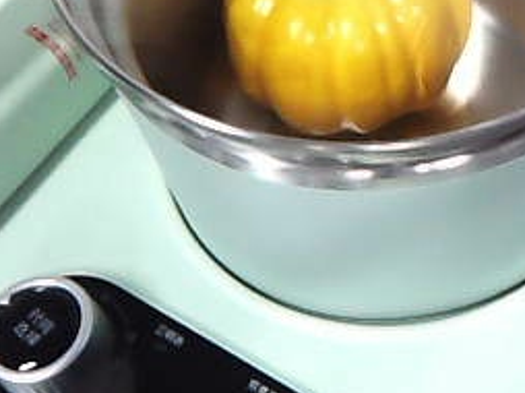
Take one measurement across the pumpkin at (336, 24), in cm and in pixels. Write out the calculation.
Physical span ≈ 7.7 cm
Edge pixels: (227, 20), (470, 31)
Span in pixels = √((470 - 227)² + (31 - 20)²) = 243 px
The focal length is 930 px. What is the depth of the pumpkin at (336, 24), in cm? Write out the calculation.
Depth = focal length × physical span / span in pixels = 930 × 7.7 / 243 = 29.5 cm
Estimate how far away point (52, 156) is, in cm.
31.4
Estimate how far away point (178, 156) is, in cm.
23.2
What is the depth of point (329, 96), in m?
0.285
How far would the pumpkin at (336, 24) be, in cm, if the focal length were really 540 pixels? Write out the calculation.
Depth = focal length × physical span / span in pixels = 540 × 7.7 / 243 = 17.1 cm
